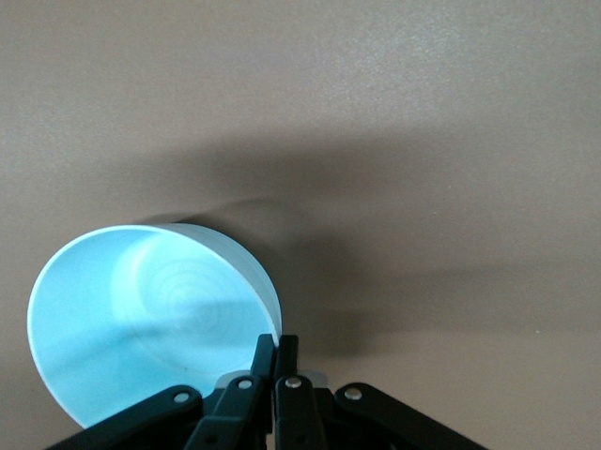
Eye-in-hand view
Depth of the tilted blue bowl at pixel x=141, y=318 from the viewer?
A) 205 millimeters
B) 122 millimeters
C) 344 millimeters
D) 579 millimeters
A)
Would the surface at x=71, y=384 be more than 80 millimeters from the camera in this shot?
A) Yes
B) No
A)
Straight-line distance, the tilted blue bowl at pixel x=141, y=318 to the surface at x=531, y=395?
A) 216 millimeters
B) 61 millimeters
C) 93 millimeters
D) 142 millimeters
A)
